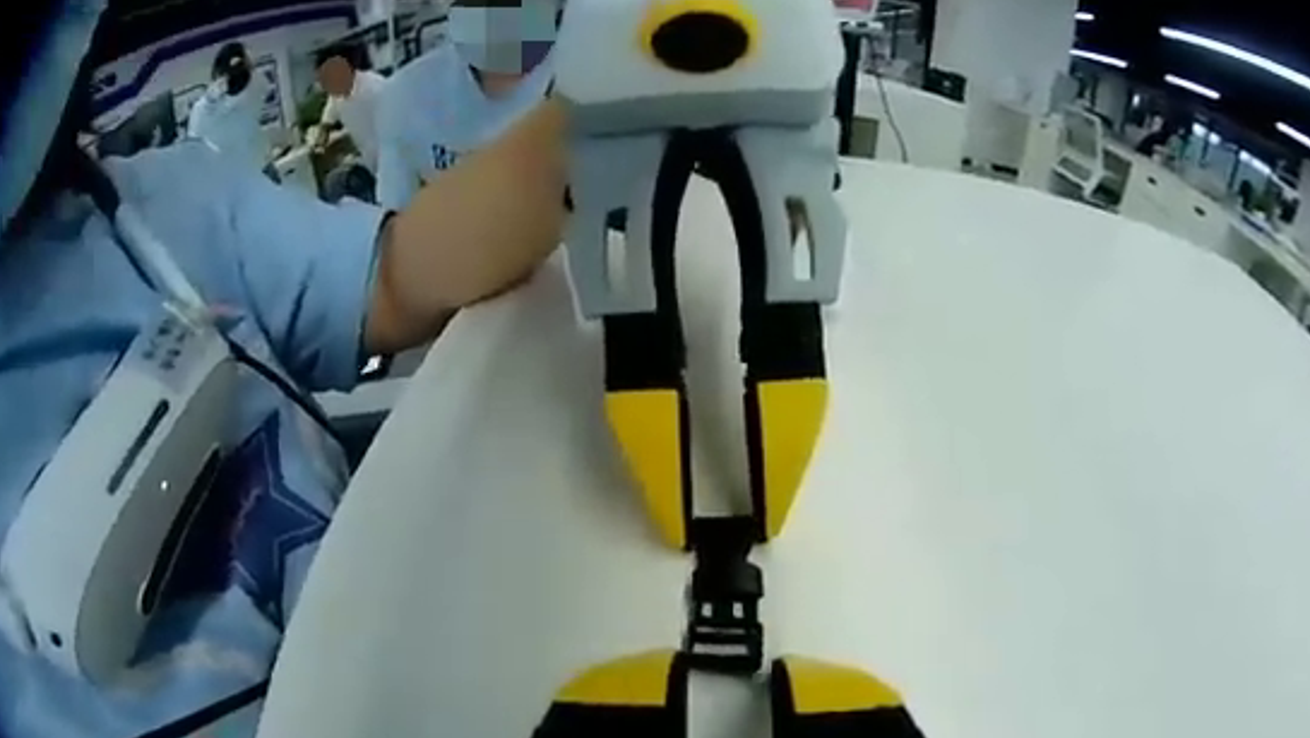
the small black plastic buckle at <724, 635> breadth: 2.1 cm
